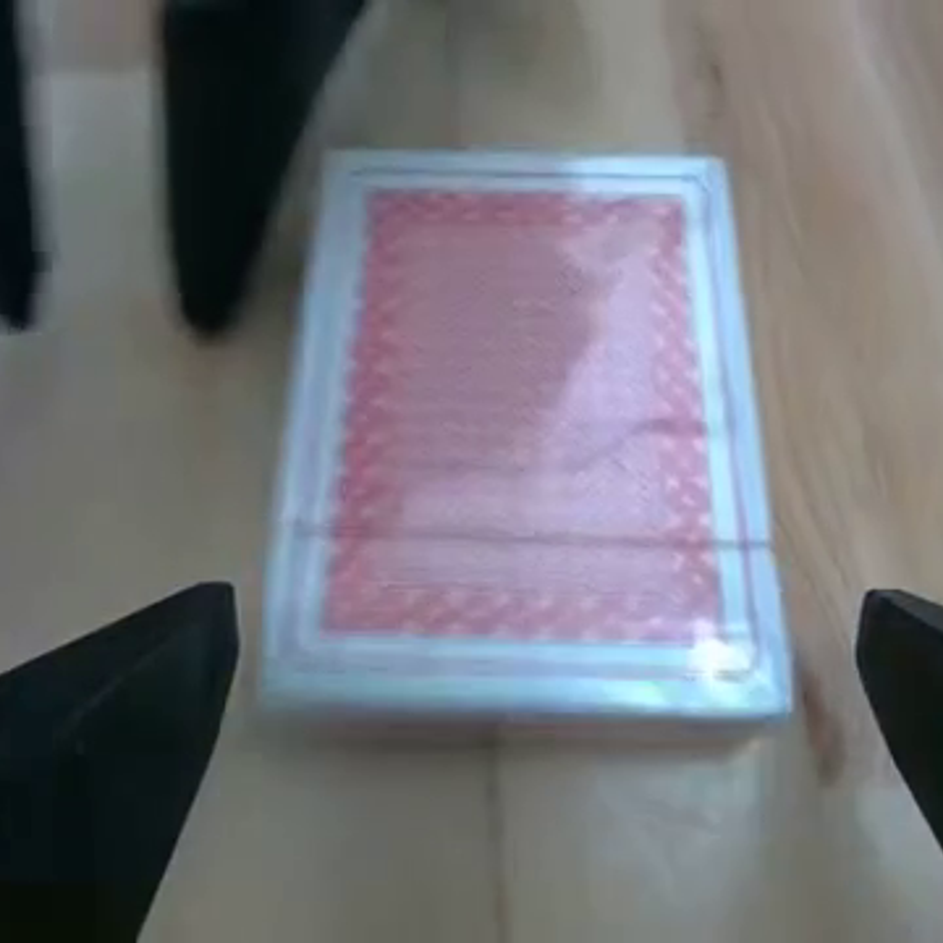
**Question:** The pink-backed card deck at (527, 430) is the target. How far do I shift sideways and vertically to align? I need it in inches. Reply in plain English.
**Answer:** Relative to where the gripper currently aims, the pink-backed card deck at (527, 430) lies 0.1 inches to the left and 0.7 inches up.

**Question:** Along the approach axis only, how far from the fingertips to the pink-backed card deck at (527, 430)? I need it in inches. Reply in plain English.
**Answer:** Depth-wise, along the approach, the pink-backed card deck at (527, 430) lies in front of the fingers by 0.8 inches.

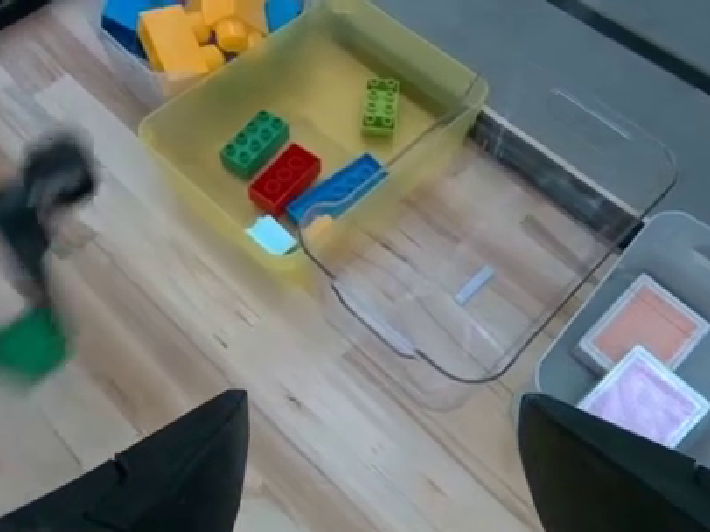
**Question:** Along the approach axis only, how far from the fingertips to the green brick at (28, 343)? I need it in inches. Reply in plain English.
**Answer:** Depth-wise, along the approach, the green brick at (28, 343) lies in front of the fingers by 7.3 inches.

